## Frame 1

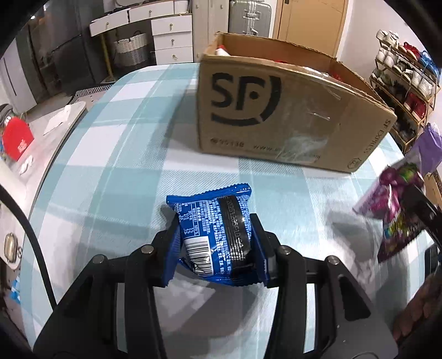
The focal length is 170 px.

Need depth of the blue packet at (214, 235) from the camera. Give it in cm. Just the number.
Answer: 9.6
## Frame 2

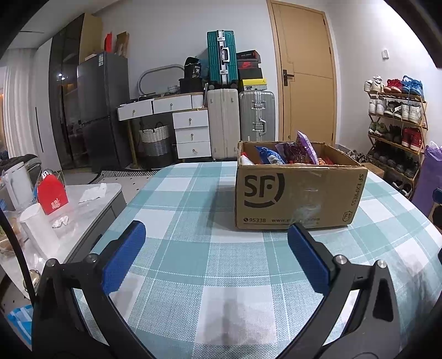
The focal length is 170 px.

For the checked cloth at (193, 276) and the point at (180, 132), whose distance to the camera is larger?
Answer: point at (180, 132)
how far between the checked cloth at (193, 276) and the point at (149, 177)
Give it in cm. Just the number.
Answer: 154.8
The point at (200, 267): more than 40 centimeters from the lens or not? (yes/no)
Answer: No
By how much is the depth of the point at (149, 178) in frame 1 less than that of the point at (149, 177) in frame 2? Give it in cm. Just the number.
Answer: 142.8
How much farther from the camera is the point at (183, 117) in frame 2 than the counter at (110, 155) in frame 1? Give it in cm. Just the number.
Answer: 138.9
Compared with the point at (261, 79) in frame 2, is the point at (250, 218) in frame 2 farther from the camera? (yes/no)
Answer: No
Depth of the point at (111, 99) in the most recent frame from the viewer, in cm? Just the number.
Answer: 142.8
